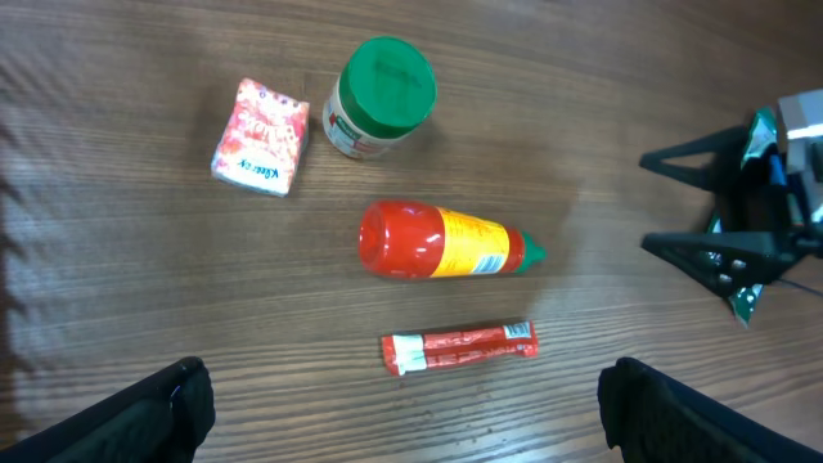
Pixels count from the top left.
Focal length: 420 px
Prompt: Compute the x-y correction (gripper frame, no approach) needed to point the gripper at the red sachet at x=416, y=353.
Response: It's 0.4 cm right and 17.2 cm down in the gripper's frame.

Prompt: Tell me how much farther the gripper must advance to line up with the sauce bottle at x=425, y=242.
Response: 20.3 cm or so.

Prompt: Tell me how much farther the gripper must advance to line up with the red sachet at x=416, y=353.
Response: 19.8 cm or so.

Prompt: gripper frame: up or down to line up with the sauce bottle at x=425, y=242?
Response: It's down in the gripper's frame.

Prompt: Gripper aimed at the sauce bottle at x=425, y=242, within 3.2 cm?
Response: nope

